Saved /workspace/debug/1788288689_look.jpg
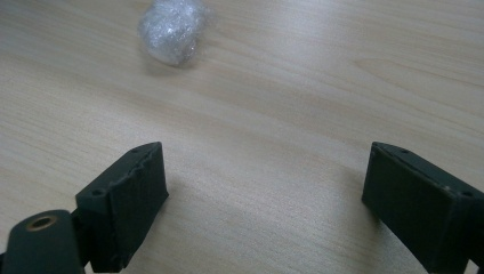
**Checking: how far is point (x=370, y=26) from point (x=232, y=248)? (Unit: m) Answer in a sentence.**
It's about 0.151 m.

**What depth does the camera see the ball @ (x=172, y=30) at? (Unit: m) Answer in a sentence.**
I'd say 0.128 m.

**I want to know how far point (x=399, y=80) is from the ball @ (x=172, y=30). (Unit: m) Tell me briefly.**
~0.124 m

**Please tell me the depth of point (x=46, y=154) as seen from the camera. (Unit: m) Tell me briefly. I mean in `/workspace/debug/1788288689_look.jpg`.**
Close to 0.113 m.

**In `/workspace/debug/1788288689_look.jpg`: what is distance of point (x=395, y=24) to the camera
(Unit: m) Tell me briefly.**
Close to 0.155 m.

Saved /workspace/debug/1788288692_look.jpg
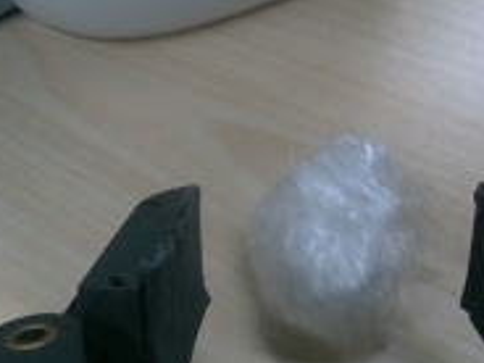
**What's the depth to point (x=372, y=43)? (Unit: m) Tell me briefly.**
Approximately 0.183 m.

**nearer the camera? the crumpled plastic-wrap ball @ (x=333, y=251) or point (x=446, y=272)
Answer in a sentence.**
The crumpled plastic-wrap ball @ (x=333, y=251) is nearer.

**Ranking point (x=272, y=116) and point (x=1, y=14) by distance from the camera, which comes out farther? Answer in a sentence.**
My answer is point (x=1, y=14).

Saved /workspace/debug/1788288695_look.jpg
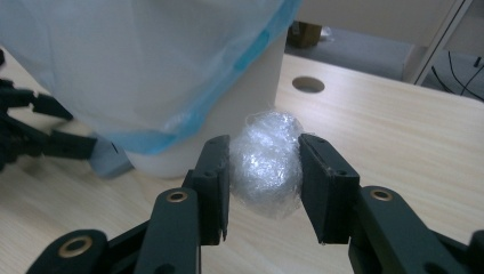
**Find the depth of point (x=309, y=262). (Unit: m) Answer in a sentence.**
Point (x=309, y=262) sits about 0.193 m away.

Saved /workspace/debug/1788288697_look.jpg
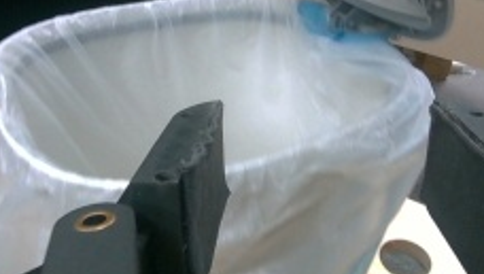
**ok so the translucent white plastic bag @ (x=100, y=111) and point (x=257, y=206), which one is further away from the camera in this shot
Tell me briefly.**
the translucent white plastic bag @ (x=100, y=111)

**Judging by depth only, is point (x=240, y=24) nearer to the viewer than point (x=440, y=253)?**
Yes.

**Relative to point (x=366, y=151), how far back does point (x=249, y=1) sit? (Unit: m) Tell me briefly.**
Roughly 0.133 m farther from the camera.

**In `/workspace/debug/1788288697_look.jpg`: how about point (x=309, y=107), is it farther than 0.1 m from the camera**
Yes.

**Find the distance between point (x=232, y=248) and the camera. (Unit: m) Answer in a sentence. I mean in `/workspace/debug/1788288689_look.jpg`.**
The depth is 0.095 m.

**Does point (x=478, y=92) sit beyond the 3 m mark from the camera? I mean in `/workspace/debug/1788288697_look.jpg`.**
No.

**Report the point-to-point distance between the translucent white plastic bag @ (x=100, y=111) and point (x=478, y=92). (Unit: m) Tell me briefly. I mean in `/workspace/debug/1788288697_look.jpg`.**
About 1.939 m.

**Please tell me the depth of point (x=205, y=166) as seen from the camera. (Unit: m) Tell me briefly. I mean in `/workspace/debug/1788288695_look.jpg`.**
Roughly 0.079 m.

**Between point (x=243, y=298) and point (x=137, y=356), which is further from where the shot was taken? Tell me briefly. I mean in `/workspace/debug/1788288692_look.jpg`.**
Point (x=243, y=298), by depth.

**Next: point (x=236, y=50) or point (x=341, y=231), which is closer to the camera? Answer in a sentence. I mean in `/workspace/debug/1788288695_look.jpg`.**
It looks like point (x=341, y=231) is nearer.

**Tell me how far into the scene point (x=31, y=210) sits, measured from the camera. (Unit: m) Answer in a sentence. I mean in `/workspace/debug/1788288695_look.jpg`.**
The camera is 0.219 m from point (x=31, y=210).

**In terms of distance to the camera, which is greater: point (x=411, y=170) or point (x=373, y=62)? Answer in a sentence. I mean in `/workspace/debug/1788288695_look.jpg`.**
That's point (x=373, y=62).

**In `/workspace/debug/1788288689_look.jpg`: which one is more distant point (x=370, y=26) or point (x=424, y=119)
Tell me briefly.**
Point (x=370, y=26), by depth.

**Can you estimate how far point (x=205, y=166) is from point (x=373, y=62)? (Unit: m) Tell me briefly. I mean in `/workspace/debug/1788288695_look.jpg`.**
~2.004 m

